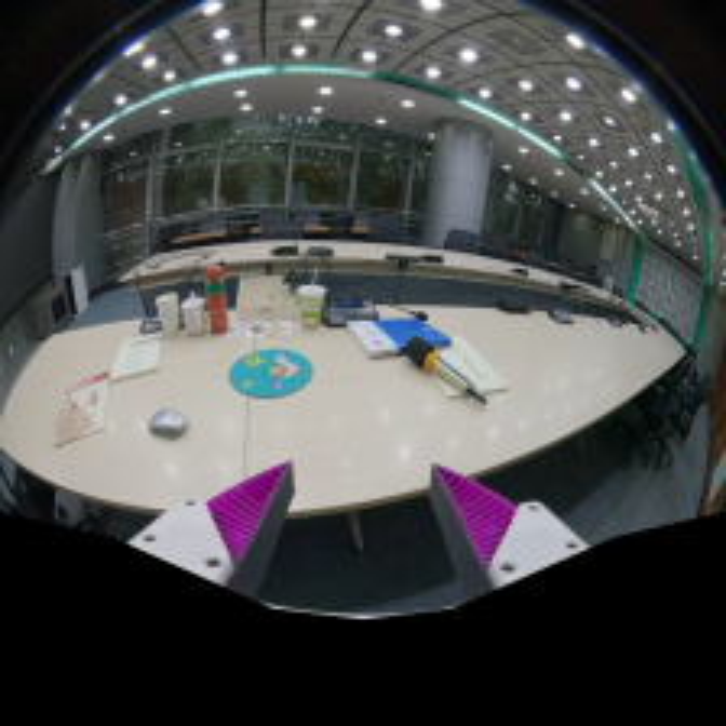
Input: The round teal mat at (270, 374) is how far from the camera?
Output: It's 69.2 centimeters away.
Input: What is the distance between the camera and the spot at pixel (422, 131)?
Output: 413.7 centimeters or so.
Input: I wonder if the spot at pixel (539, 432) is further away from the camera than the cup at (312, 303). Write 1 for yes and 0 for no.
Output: 0
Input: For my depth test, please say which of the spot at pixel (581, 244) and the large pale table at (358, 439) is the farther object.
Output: Probably the spot at pixel (581, 244).
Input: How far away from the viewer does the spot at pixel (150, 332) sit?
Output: Estimated at 79.9 centimeters.
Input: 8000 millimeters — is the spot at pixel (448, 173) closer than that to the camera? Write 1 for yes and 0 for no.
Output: 1
